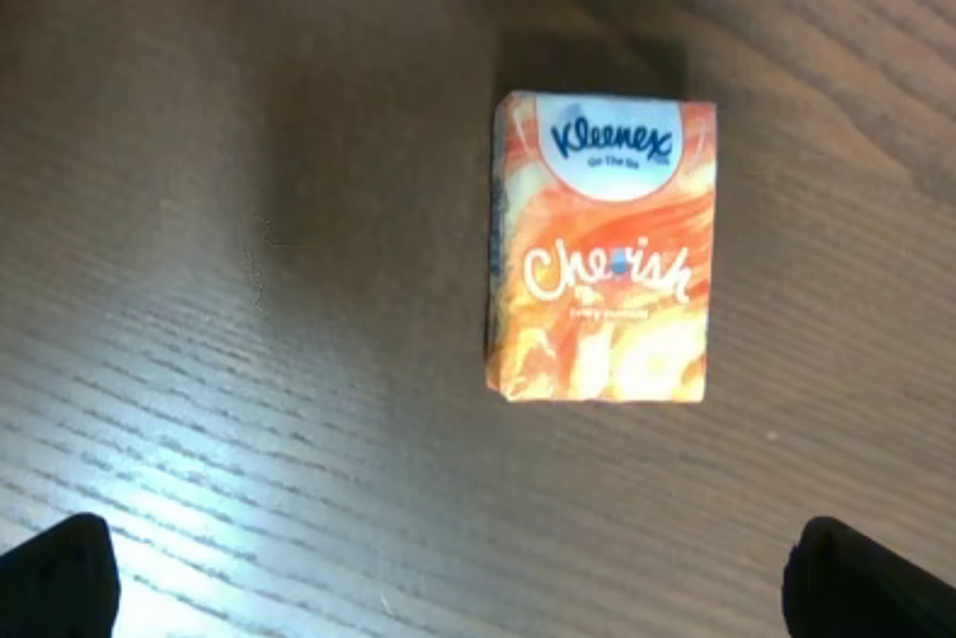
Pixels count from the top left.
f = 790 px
If I'm looking through this camera, how far away is the packet at pixel (602, 158)?
A) 2.3 cm
B) 9.3 cm
C) 18.7 cm
D) 4.6 cm
C
which way to nudge the arm for the packet at pixel (602, 158), left or right
A) left
B) right
B
